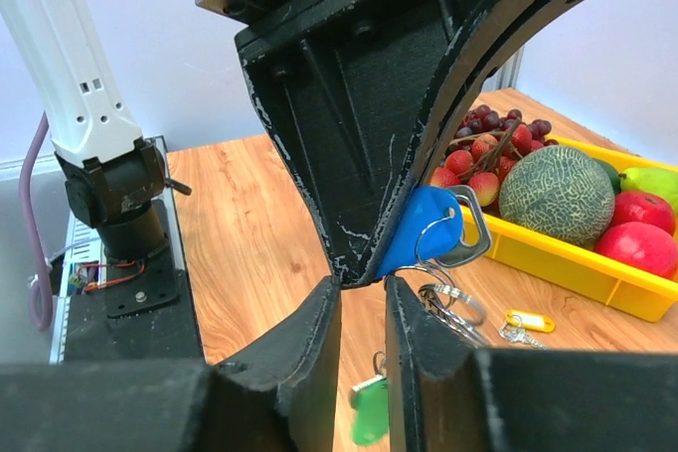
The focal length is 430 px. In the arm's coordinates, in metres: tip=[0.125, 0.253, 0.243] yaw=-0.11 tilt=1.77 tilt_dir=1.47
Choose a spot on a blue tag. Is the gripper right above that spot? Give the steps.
Blue tag: pixel (432, 201)
Spot straight below the gripper: (345, 287)
Gap right in the image ≈ 0.028 m
Gap up in the image ≈ 0.003 m
Image right, in the arm's axes = (cos(yaw), sin(yaw)) = (cos(-0.11), sin(-0.11)) = (0.994, -0.110)
Image up, in the arm's axes = (-sin(yaw), cos(yaw)) = (0.110, 0.994)
Move = gap right * image right + gap up * image up = 0.028 * (0.994, -0.110) + 0.003 * (0.110, 0.994) = (0.028, 0.000) m
Target = tip + move = (0.125, 0.253) + (0.028, 0.000) = (0.153, 0.253) m
Distance to move = sqrt(0.028^2 + 0.000^2) = 0.028 m
Lined up (within 0.02 m)? 0.028 >= 0.02, so no
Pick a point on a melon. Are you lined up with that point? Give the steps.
Melon: pixel (555, 193)
Spot straight below the gripper: (345, 287)
Gap right in the image ≈ 0.202 m
Gap up in the image ≈ 0.260 m
Image right, in the arm's axes = (cos(yaw), sin(yaw)) = (cos(-0.11), sin(-0.11)) = (0.994, -0.110)
Image up, in the arm's axes = (-sin(yaw), cos(yaw)) = (0.110, 0.994)
Move = gap right * image right + gap up * image up = 0.202 * (0.994, -0.110) + 0.260 * (0.110, 0.994) = (0.229, 0.236) m
Target = tip + move = (0.125, 0.253) + (0.229, 0.236) = (0.354, 0.489) m
Distance to move = sqrt(0.229^2 + 0.236^2) = 0.329 m
Lined up (within 0.02 m)? 0.329 >= 0.02, so no
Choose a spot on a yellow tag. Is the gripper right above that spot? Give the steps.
Yellow tag: pixel (535, 322)
Spot straight below the gripper: (345, 287)
Gap right in the image ≈ 0.181 m
Gap up in the image ≈ 0.175 m (measured in the arm's xy plane; from this camera angle, the point appears below the landing spot)
Image right, in the arm's axes = (cos(yaw), sin(yaw)) = (cos(-0.11), sin(-0.11)) = (0.994, -0.110)
Image up, in the arm's axes = (-sin(yaw), cos(yaw)) = (0.110, 0.994)
Move = gap right * image right + gap up * image up = 0.181 * (0.994, -0.110) + 0.175 * (0.110, 0.994) = (0.199, 0.154) m
Target = tip + move = (0.125, 0.253) + (0.199, 0.154) = (0.324, 0.407) m
Distance to move = sqrt(0.199^2 + 0.154^2) = 0.252 m
Lined up (within 0.02 m)? 0.252 >= 0.02, so no
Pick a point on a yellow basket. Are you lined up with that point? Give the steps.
Yellow basket: pixel (631, 290)
Spot straight below the gripper: (345, 287)
Gap right in the image ≈ 0.270 m
Gap up in the image ≈ 0.187 m
Image right, in the arm's axes = (cos(yaw), sin(yaw)) = (cos(-0.11), sin(-0.11)) = (0.994, -0.110)
Image up, in the arm's axes = (-sin(yaw), cos(yaw)) = (0.110, 0.994)
Move = gap right * image right + gap up * image up = 0.270 * (0.994, -0.110) + 0.187 * (0.110, 0.994) = (0.289, 0.156) m
Target = tip + move = (0.125, 0.253) + (0.289, 0.156) = (0.414, 0.409) m
Distance to move = sqrt(0.289^2 + 0.156^2) = 0.328 m
Lined up (within 0.02 m)? 0.328 >= 0.02, so no
